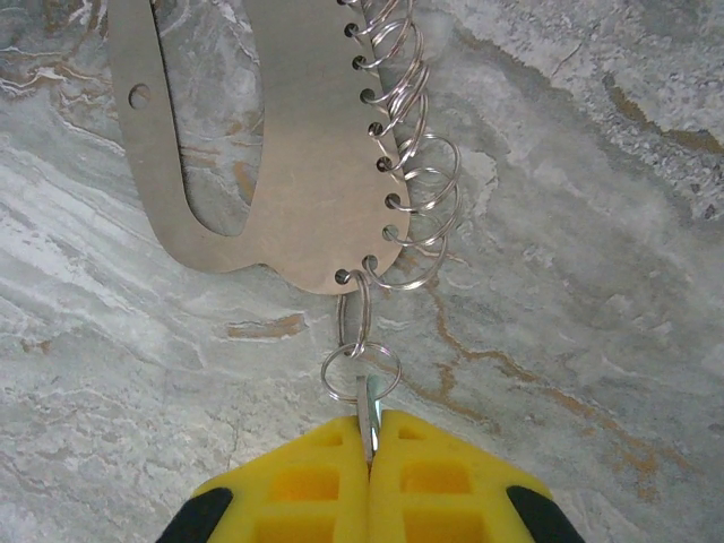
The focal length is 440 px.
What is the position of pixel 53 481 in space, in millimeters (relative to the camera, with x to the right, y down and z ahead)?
(-99, 67, 139)

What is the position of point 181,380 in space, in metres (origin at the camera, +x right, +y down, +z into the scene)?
(-0.055, 0.033, 0.132)

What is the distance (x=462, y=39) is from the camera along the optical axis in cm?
12.1

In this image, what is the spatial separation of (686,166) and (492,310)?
2.33 inches

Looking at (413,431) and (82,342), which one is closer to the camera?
(413,431)

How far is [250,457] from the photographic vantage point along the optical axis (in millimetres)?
127

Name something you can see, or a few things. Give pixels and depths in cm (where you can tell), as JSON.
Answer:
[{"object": "small wire keyring", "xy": [360, 370]}, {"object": "flat tan metal plate", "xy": [304, 147], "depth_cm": 12.8}, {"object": "thin silvery key", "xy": [367, 405]}]

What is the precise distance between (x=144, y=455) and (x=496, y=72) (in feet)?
0.49

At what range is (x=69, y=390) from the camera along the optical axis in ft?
0.46

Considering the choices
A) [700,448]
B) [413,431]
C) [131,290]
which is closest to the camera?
[413,431]

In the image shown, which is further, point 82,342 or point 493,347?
point 82,342

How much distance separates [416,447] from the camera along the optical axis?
0.08 metres

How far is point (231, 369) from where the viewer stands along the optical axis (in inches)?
5.10

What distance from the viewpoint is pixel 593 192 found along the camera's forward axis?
0.369ft

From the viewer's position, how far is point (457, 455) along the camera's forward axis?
2.87 inches

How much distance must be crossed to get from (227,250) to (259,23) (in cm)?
7.0

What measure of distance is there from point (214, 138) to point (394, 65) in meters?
0.06

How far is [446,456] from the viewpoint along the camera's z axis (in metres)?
0.07
